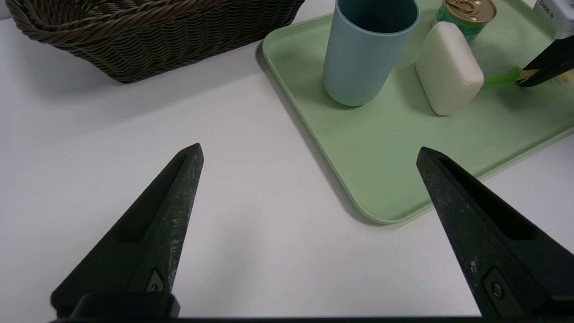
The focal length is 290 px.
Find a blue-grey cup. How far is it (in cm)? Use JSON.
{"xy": [373, 23], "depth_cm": 28.6}
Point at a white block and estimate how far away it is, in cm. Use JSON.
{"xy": [449, 71], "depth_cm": 28.7}
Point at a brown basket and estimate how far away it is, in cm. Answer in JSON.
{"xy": [140, 37], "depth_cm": 26.6}
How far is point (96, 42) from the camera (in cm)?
24.0
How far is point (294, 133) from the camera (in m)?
0.307
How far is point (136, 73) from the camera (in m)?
0.316
